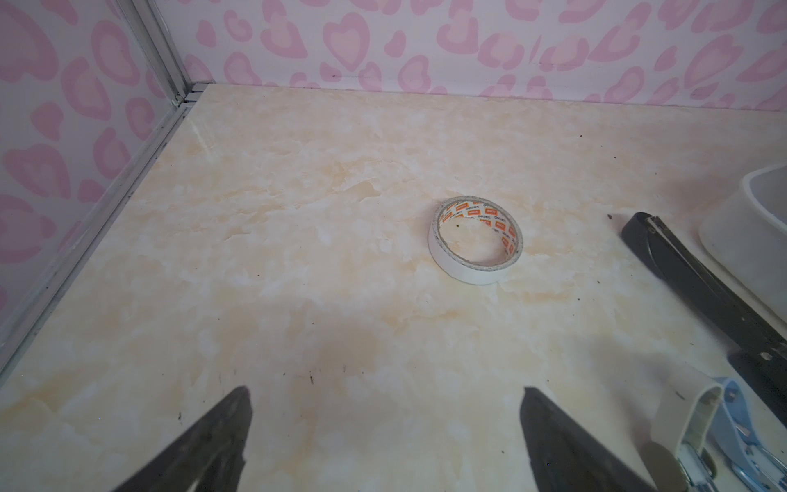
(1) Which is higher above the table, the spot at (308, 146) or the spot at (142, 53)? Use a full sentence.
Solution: The one that's higher is the spot at (142, 53).
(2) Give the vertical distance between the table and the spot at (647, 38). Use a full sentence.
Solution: Relative to the table, the height of the spot at (647, 38) is 78 millimetres.
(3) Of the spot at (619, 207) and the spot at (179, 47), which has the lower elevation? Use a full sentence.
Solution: The one that's lower is the spot at (619, 207).
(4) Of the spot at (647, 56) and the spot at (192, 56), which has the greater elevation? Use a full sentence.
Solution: The one that's higher is the spot at (647, 56).
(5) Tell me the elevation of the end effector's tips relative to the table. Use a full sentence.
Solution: To bring its tips level with the table, the hand must descend 132 millimetres.
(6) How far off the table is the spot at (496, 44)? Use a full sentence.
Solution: Relative to the table, the height of the spot at (496, 44) is 60 millimetres.
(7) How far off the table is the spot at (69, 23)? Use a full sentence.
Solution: Measured up from the table, the spot at (69, 23) is at 100 millimetres.
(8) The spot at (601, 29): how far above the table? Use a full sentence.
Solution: The spot at (601, 29) is 86 millimetres above the table.
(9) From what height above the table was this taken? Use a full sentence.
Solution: The lens's height over the table is 238 millimetres.
